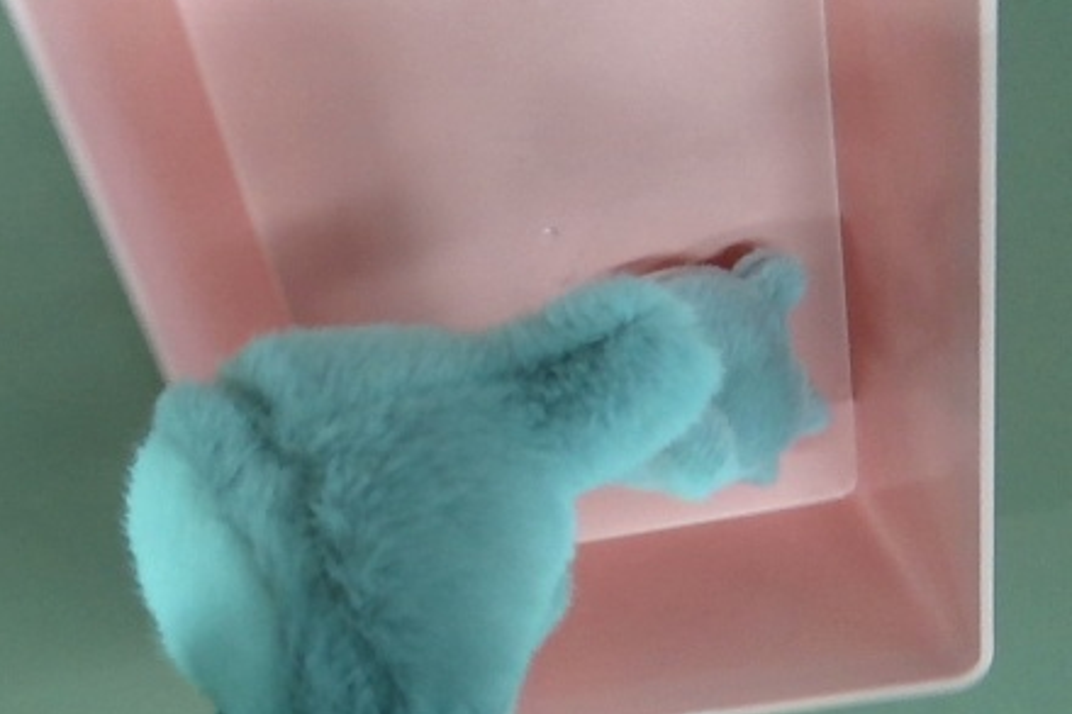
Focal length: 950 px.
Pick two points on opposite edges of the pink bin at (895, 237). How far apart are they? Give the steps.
Actual size: about 24.8 cm
Edges: (108, 244), (992, 244)
Apparent size = 992 - 108 = 884 px
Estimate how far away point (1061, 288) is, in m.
0.36
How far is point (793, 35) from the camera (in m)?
0.33
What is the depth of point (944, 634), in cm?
33.7
